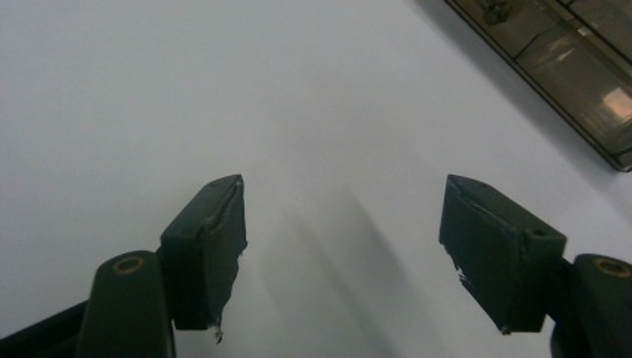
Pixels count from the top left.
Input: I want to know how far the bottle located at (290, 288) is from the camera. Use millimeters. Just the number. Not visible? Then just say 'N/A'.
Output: N/A
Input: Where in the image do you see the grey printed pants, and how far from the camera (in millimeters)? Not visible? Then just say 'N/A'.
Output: N/A
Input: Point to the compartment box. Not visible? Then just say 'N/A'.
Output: (567, 67)
